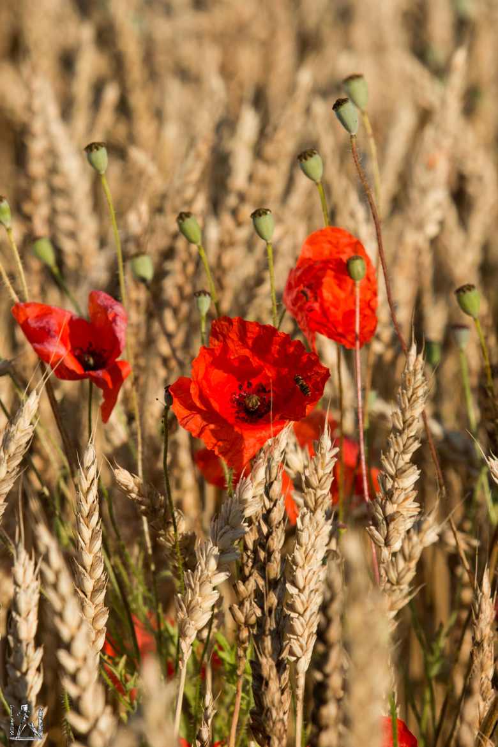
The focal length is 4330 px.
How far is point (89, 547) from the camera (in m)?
1.828
